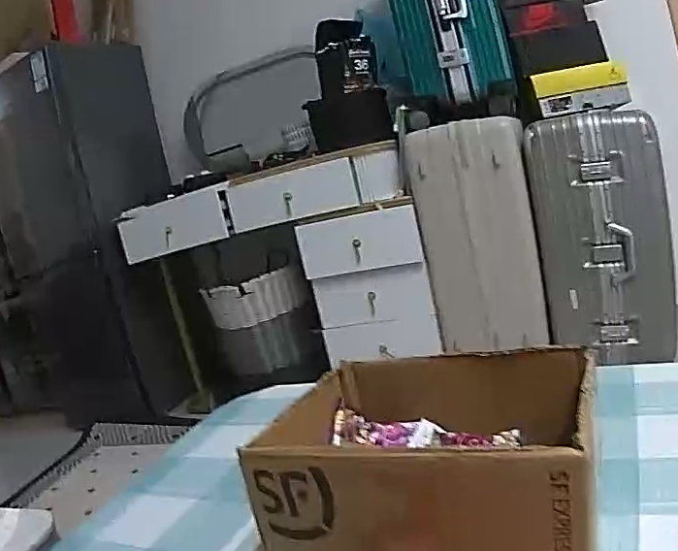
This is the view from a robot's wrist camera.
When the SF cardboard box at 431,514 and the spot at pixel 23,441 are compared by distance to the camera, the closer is the SF cardboard box at 431,514.
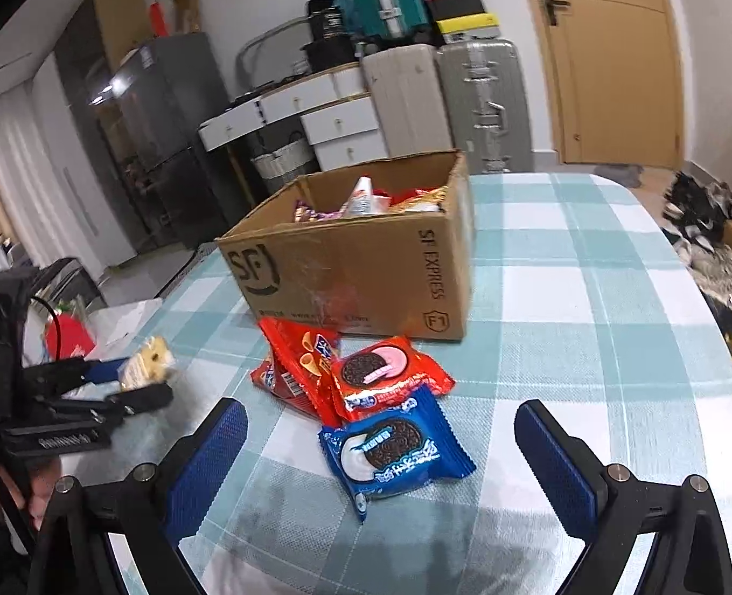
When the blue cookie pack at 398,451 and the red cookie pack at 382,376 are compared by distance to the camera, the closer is the blue cookie pack.
